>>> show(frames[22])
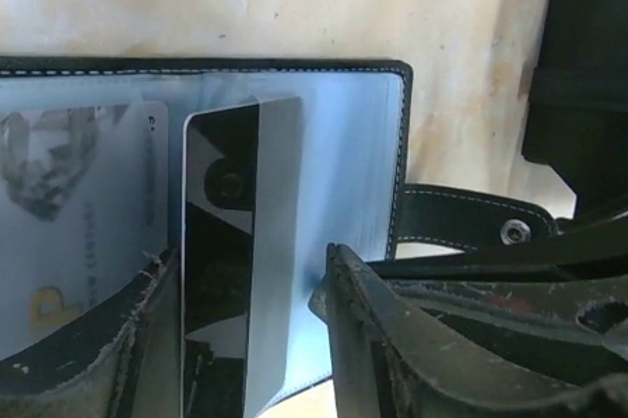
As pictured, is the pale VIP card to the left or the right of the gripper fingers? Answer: left
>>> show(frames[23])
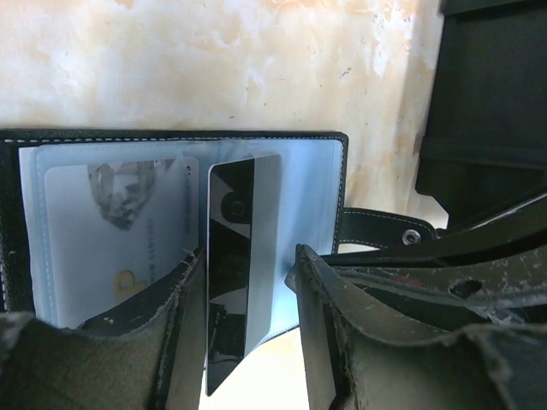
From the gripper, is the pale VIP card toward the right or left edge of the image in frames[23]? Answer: left
